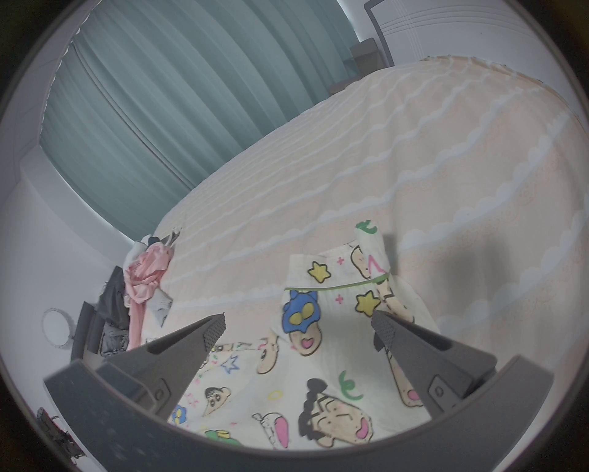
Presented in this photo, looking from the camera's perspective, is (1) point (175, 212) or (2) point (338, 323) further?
(1) point (175, 212)

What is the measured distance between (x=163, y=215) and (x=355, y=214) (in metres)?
2.019

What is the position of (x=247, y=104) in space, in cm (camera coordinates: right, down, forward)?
(-32.0, -89.9, 86.6)

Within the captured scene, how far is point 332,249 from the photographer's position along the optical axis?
0.168 meters

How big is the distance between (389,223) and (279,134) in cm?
68.0

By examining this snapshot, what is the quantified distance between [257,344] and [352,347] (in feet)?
0.329

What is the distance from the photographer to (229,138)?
3.374ft

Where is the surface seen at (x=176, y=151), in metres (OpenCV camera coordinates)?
(-0.970, -0.693, 1.025)

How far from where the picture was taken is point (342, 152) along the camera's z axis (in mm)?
268

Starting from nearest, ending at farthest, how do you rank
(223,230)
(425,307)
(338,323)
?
(425,307) → (338,323) → (223,230)

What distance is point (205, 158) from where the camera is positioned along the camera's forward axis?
3.648 feet

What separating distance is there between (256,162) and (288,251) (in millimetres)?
460

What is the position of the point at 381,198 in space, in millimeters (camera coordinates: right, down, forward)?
(102, -44, 168)

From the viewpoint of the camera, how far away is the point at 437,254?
9.5 cm

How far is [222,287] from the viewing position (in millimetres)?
234

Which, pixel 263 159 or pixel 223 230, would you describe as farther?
pixel 263 159

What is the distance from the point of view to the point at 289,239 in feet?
0.717

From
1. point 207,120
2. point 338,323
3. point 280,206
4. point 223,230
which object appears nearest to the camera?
point 338,323

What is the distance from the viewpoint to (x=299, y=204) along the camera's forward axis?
0.254 m

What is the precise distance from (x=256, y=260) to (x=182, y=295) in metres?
0.209

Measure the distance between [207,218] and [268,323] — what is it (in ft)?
1.390

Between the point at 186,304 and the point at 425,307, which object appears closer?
the point at 425,307

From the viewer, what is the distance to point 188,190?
4.267ft
